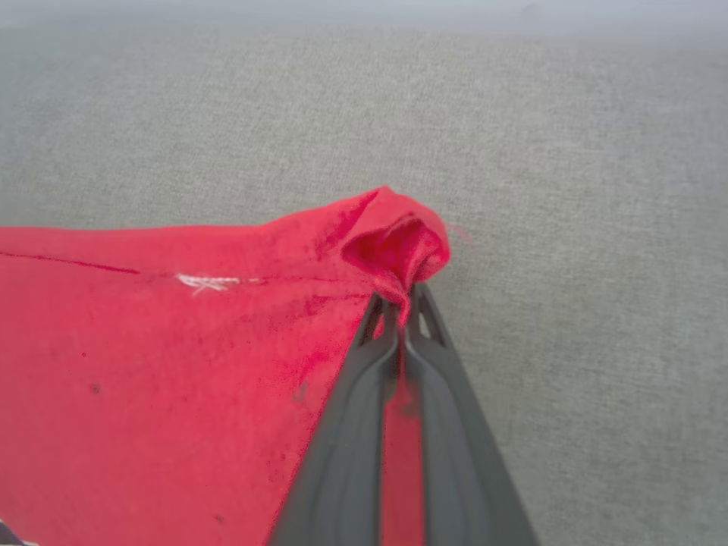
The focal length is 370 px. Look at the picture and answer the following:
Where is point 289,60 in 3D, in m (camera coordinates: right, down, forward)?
(-0.054, -0.154, 0.268)

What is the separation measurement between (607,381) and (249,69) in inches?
11.80

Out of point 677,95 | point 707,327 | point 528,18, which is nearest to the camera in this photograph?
point 707,327

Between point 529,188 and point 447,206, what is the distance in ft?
0.152

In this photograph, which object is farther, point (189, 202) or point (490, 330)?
point (189, 202)

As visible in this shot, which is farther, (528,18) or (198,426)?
(528,18)

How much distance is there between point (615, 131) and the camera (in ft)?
0.646

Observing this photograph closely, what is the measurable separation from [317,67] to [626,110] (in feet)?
0.661

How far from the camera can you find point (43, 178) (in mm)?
273

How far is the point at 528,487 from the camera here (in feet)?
0.503

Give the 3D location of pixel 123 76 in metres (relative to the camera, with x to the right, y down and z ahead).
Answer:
(-0.189, -0.154, 0.299)

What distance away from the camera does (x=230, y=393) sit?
159mm

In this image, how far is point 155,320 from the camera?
17.5 centimetres

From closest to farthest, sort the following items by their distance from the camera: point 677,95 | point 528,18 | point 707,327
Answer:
point 707,327
point 677,95
point 528,18

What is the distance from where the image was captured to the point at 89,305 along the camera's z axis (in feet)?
0.626

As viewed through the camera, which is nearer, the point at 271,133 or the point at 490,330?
the point at 490,330

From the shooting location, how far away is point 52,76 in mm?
323

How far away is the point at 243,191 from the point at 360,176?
0.072m

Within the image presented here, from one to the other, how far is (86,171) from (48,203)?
0.033m

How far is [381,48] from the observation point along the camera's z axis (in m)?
0.257

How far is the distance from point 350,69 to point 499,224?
0.153 meters

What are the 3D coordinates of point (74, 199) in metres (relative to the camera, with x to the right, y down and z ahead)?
(-0.193, -0.050, 0.258)

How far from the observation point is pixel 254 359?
0.160m
